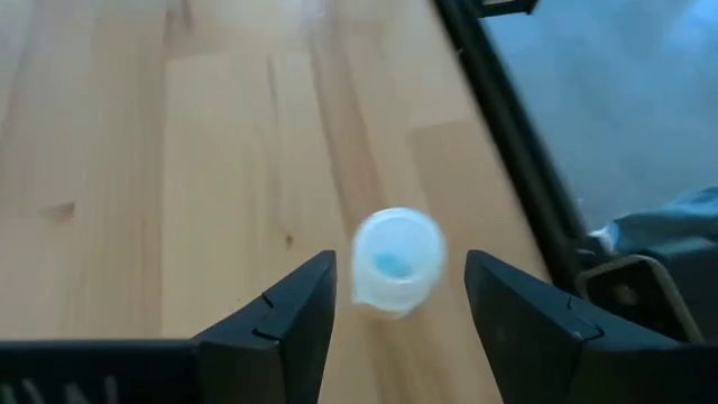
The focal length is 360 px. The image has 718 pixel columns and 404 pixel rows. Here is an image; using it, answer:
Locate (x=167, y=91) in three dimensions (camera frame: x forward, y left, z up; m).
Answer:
(0.230, 0.124, 0.073)

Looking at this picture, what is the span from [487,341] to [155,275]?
165 millimetres

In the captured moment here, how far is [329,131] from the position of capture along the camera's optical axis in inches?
8.68

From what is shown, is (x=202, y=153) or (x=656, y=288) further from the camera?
(x=202, y=153)

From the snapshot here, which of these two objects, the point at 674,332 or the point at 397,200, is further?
the point at 397,200

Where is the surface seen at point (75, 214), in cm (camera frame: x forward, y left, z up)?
(19.4, 15.5, -0.5)

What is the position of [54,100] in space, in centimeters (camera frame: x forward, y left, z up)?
(22.5, 19.3, 6.6)

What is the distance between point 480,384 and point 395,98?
0.17m

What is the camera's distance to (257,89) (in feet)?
0.76

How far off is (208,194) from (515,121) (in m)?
0.19

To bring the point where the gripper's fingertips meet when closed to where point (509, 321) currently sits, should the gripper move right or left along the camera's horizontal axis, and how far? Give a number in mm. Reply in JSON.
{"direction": "right", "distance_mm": 20}

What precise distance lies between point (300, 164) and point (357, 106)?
0.05 metres

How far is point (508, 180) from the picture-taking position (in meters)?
0.21

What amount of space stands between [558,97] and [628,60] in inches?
14.54

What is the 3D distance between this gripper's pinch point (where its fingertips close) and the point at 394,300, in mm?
30

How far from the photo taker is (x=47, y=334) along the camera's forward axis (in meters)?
0.17

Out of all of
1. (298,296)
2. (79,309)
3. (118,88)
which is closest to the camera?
(298,296)

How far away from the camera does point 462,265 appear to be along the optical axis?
0.618ft

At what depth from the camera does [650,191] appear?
1.12 m

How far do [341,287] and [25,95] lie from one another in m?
0.23

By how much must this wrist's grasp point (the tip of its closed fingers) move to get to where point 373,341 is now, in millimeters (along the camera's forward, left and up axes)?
(62, 5, -45)

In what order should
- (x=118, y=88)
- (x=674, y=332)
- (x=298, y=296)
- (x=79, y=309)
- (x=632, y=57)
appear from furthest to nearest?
(x=632, y=57), (x=118, y=88), (x=79, y=309), (x=674, y=332), (x=298, y=296)

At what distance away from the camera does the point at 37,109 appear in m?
0.22

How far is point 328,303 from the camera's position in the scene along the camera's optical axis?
93mm

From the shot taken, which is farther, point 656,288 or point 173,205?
point 173,205

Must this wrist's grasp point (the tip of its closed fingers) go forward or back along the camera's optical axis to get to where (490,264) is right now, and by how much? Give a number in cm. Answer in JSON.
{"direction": "back", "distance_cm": 2.0}

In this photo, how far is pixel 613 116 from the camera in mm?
1236
